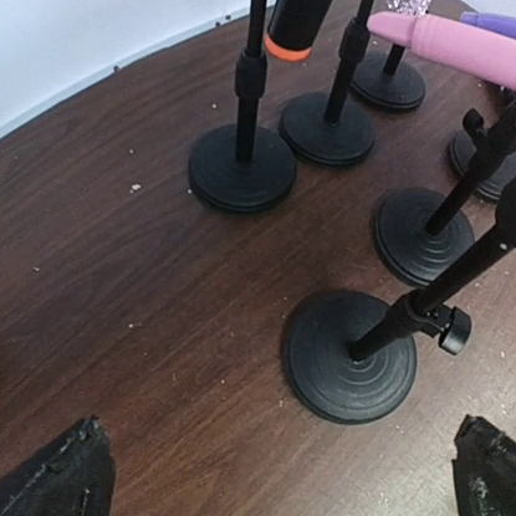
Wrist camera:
The vertical direction in the picture that takes the pink microphone at (499, 59) to the black stand at (241, 167) is down.
Horizontal centring requires the pink microphone at (499, 59) to move toward the left.
The sideways direction that takes the gripper away from the black stand at (241, 167) is right.
In terms of distance from the viewer, the black stand at (241, 167) is, compared with the pink microphone at (499, 59), farther.
